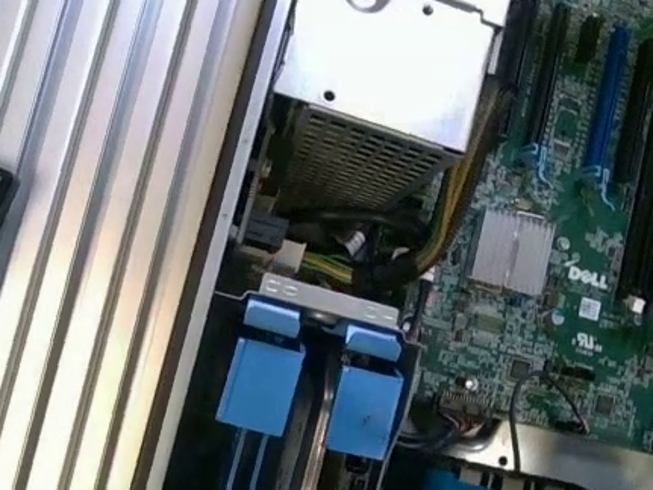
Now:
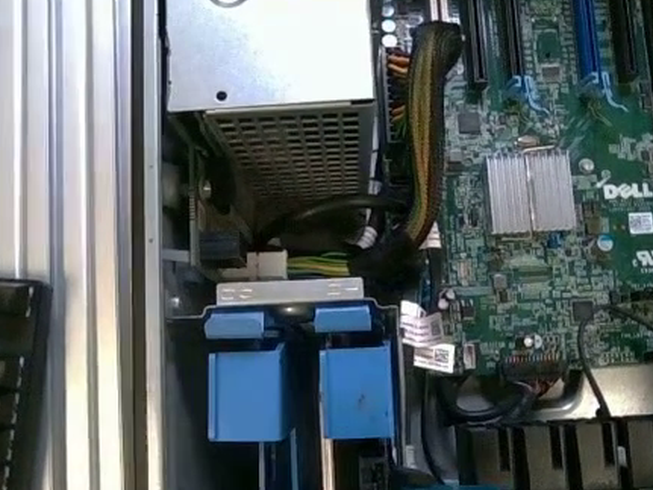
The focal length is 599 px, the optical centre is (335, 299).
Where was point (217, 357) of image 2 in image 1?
[246, 343]
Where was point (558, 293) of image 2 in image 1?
[504, 348]
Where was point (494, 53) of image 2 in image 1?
[520, 113]
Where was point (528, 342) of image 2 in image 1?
[468, 383]
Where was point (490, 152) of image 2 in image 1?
[488, 202]
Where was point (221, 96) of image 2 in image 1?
[329, 96]
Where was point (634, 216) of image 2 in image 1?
[586, 301]
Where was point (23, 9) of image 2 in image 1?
out of view
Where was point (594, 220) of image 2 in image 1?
[554, 294]
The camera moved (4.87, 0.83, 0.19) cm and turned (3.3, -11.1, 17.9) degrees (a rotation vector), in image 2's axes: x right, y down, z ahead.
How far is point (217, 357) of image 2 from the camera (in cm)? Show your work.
Same point in image 1: (246, 343)
Lens distortion: small
Without the rotation = (246, 343) rotated by (-3.3, 11.1, -17.9) degrees = (384, 384)
Disparity in x = 384 − 217 = 167 px
Pixels from centre = 384 − 335 = 49 px
Depth = (focal length × move right − pixels from centre × move ahead) / disparity = (599 × 4.87 − 49 × 0.19) / 167 = (2917.13 − 9.31) / 167 = 2907.82 / 167 = 17.4 cm
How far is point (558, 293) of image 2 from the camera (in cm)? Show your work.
Same point in image 1: (504, 348)
Lens distortion: small
Without the rotation = (504, 348) rotated by (-3.3, 11.1, -17.9) degrees = (651, 310)
Disparity in x = 651 − 558 = 93 px
Pixels from centre = 651 − 335 = 316 px
Depth = (focal length × move right − pixels from centre × move ahead) / disparity = (599 × 4.87 − 316 × 0.19) / 93 = (2917.13 − 60.04) / 93 = 2857.09 / 93 = 30.7 cm
